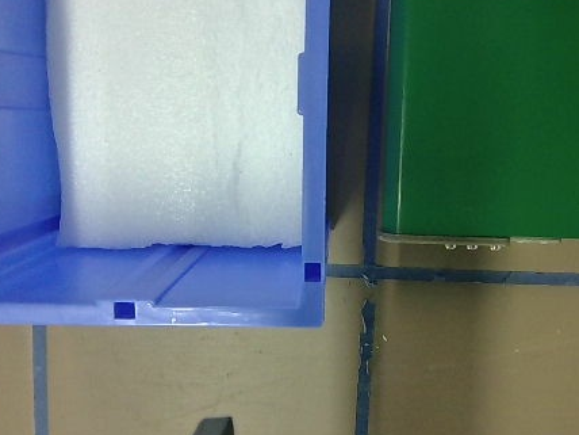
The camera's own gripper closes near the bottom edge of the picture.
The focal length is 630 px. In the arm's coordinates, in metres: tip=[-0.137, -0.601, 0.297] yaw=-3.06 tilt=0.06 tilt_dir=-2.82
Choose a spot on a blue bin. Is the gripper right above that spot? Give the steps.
Blue bin: at (4, 273)
Going straight down, the gripper lands at: (369, 242)
Offset right in the picture ≈ -0.215 m
Offset up in the picture ≈ 0.001 m
Picture right, in the arm's axes = (cos(yaw), sin(yaw)) = (cos(-3.06), sin(-3.06)) = (-0.997, -0.082)
Picture up, in the arm's axes = (-sin(yaw), cos(yaw)) = (0.082, -0.997)
Move = offset right × picture right + offset up × picture up = -0.215 × (-0.997, -0.082) + 0.001 × (0.082, -0.997) = (0.214, 0.017) m
New position = tip + move = (-0.137, -0.601) + (0.214, 0.017) = (0.077, -0.584) m
Distance to move = √(0.214² + 0.017²) = 0.215 m
Lined up (within 0.02 m)? 0.215 ≥ 0.02, so no
